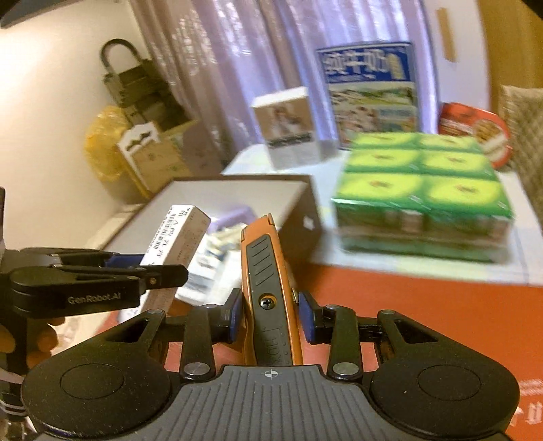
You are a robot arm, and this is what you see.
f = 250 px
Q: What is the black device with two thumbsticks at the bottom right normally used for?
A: playing video games
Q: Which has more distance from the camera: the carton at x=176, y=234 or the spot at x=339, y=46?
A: The spot at x=339, y=46
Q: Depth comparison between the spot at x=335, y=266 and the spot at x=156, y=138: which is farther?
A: The spot at x=156, y=138
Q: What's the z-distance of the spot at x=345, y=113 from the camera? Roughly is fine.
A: 56cm
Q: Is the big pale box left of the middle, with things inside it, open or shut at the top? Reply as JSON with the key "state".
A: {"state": "open"}
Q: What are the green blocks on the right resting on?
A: the red surface
